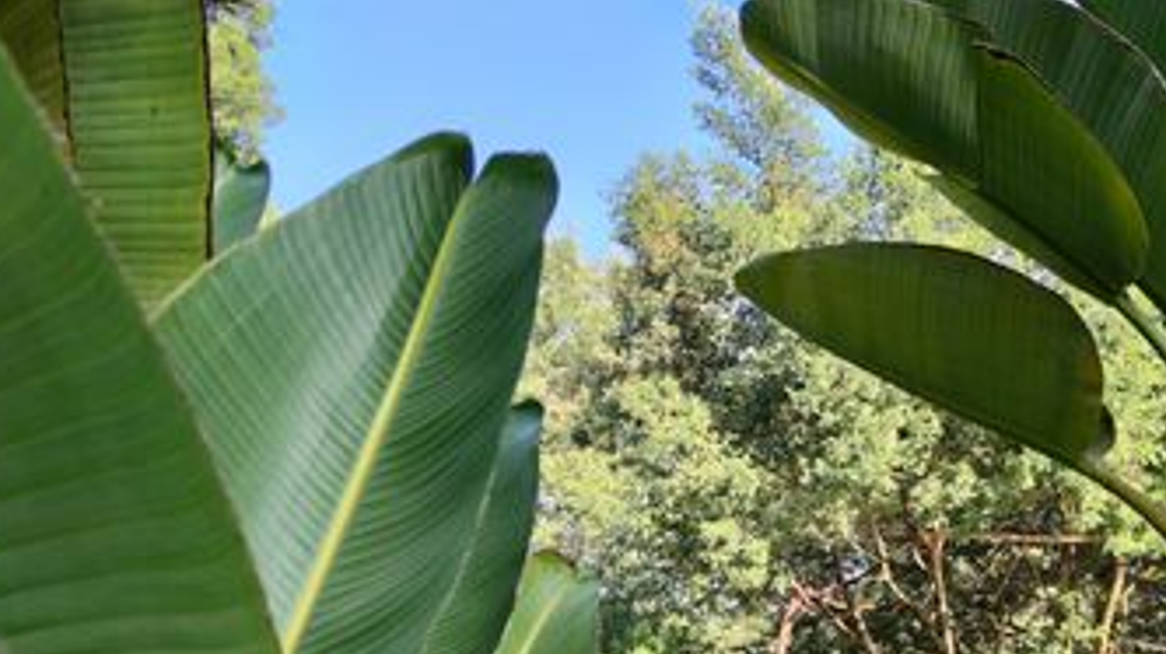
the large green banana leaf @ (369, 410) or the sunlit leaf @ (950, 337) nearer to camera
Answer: the large green banana leaf
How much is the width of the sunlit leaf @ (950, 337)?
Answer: 0.30 m
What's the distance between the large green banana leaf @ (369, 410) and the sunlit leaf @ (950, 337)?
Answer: 1.83 m
